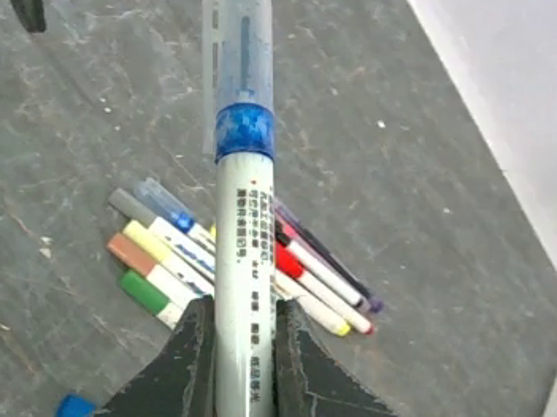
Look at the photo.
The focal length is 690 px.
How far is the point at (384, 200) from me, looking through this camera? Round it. 58 cm.
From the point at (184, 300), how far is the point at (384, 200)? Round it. 23 cm or so.
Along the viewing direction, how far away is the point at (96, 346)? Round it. Estimated at 37 cm.
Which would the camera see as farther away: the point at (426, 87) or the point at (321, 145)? The more distant is the point at (426, 87).
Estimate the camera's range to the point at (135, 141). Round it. The point at (135, 141) sits about 45 cm away.
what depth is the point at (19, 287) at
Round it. I'd say 36 cm.
